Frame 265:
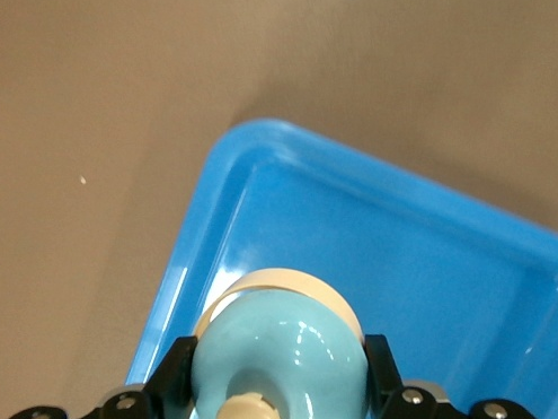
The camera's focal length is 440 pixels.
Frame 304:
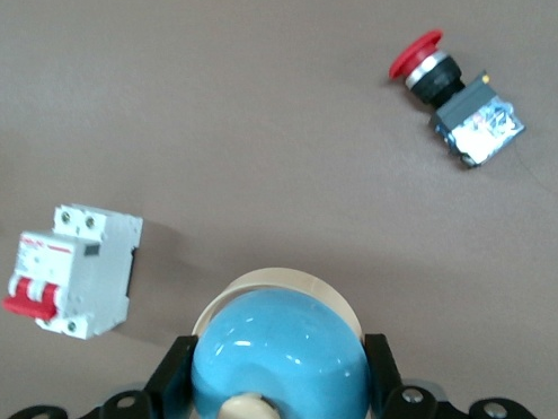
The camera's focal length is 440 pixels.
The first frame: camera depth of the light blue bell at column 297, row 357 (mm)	123
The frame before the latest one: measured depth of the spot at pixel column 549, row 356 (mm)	273
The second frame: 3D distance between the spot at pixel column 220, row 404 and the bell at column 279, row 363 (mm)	21
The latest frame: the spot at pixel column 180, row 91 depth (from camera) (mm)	307
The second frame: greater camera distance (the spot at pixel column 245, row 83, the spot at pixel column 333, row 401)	spot at pixel column 245, row 83
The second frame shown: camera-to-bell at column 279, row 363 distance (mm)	122
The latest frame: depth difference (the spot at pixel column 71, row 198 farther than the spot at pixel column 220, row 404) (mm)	200
